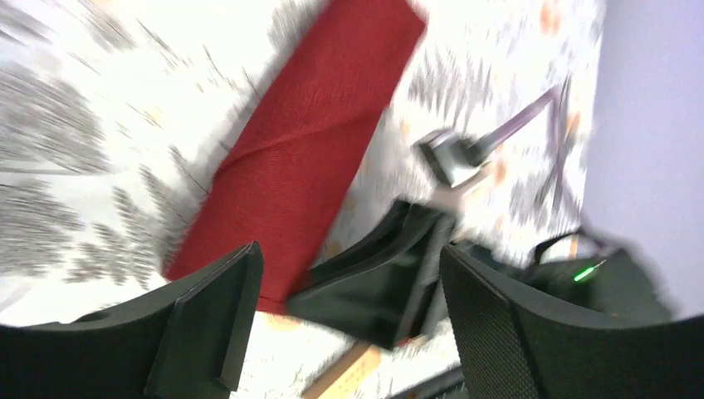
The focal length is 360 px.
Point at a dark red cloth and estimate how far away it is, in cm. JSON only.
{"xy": [286, 170], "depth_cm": 23.0}
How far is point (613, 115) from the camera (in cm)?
69.5
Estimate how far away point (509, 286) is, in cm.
9.5
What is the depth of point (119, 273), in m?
0.198
